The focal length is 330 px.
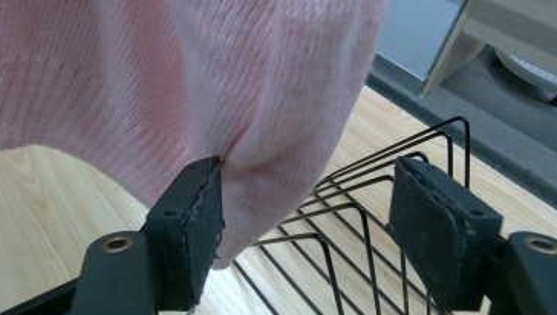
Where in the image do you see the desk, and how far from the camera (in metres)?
[25,228], 0.348 metres

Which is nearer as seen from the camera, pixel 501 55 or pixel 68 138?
pixel 68 138

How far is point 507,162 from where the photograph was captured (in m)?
1.270

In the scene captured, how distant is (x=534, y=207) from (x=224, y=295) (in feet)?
1.296

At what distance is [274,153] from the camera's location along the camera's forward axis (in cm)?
10.3

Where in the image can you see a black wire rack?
[383, 205]

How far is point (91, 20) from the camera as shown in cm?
12.2

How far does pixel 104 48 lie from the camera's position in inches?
5.04

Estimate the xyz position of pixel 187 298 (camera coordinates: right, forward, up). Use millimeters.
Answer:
(-20, 73, -31)

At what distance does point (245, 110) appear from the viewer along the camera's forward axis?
0.099 metres

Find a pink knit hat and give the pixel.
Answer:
(185, 74)

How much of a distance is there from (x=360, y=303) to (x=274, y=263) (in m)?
0.092

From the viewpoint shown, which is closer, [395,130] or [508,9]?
[395,130]

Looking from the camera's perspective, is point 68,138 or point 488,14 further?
point 488,14

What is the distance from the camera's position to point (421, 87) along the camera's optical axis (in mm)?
1477

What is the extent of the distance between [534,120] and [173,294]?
5.894ft

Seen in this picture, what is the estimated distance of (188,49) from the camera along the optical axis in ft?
0.323

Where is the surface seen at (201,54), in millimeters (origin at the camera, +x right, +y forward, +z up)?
(-22, 96, 30)

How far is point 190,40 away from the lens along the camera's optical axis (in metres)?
0.097
